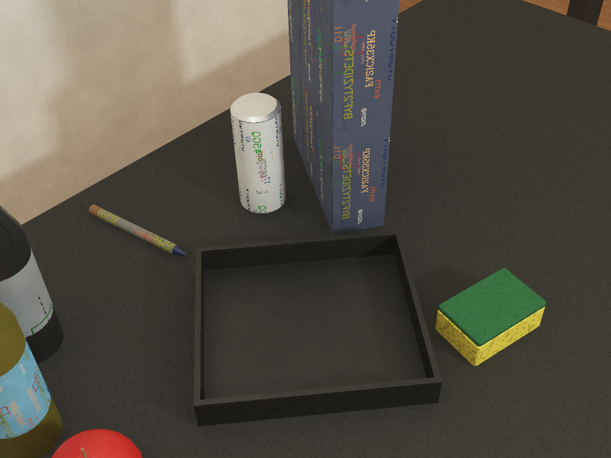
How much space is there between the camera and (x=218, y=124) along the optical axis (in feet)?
3.219

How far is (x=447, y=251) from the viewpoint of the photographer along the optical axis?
799mm

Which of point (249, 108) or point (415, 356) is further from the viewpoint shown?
point (249, 108)

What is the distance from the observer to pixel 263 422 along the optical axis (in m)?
0.650

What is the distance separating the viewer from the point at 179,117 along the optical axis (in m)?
1.250

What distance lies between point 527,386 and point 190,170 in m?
0.470

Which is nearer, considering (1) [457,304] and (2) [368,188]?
(1) [457,304]

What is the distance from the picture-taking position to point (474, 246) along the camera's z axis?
2.636 ft

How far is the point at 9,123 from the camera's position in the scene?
102.0 cm

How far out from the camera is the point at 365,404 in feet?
2.138

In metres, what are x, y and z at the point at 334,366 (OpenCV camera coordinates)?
(0.027, 0.128, 0.688)

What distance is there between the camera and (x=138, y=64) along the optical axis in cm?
113.4

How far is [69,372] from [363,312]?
0.287m

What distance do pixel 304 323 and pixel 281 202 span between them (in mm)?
175

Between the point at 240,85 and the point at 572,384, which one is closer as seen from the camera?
the point at 572,384

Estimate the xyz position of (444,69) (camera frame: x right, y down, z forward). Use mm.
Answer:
(201, -231, 1070)

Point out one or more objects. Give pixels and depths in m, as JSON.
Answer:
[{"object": "marker", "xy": [137, 230], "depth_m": 0.819}, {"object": "tray", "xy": [308, 330], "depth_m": 0.721}]

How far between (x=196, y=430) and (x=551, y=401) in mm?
316
